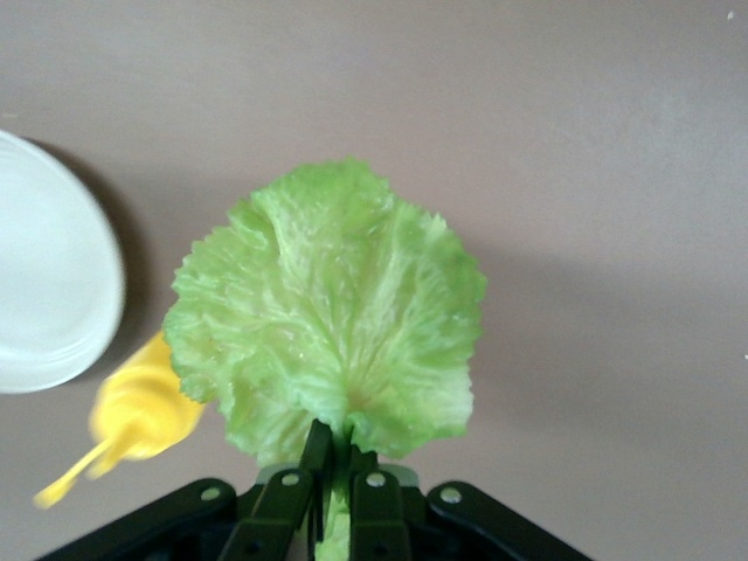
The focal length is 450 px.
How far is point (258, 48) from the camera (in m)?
0.290
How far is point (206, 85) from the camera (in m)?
0.297
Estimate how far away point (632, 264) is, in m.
0.324
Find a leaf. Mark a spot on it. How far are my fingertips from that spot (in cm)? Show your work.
Where the fingertips would meet: pixel (347, 447), depth ≈ 16.4 cm
Leaf: pixel (327, 314), depth ≈ 14.5 cm
Ahead = object depth − fingertip depth = 14.5 − 16.4 = -1.9 cm
Right of the fingertips ≈ -0.5 cm
Down from the fingertips ≈ -4.9 cm
Total distance = √(ahead² + right² + down²) = √((-1.9)² + (-0.5)² + (-4.9)²) = 5.3 cm
